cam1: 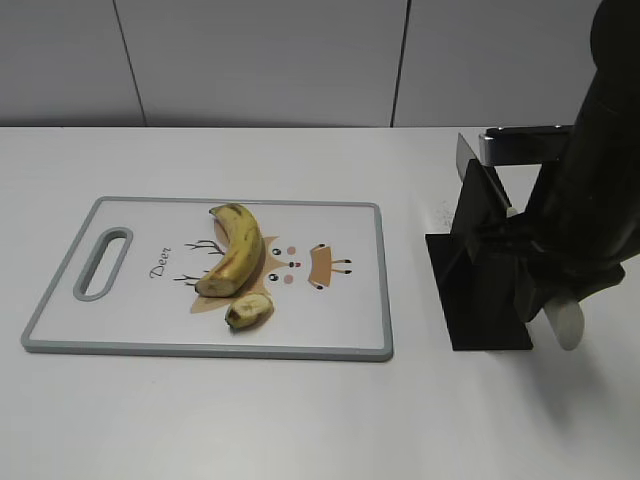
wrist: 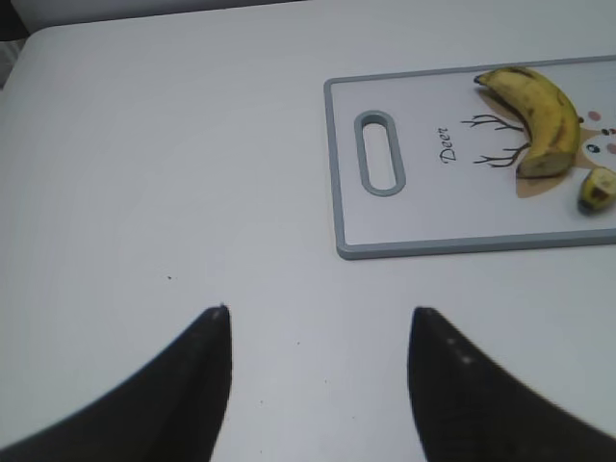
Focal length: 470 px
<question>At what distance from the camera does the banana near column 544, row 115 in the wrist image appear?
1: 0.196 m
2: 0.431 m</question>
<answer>2</answer>
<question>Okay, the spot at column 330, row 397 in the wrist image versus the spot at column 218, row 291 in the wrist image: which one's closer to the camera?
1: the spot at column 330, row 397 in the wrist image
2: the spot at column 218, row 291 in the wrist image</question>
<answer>1</answer>
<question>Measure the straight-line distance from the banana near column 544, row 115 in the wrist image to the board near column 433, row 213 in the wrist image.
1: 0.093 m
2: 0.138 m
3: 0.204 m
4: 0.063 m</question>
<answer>2</answer>
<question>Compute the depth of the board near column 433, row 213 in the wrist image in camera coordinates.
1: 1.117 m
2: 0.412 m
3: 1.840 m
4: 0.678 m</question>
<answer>2</answer>
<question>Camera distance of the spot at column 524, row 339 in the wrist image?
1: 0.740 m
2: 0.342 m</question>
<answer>2</answer>
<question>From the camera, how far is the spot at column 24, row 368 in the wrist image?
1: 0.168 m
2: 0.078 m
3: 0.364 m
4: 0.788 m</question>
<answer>3</answer>
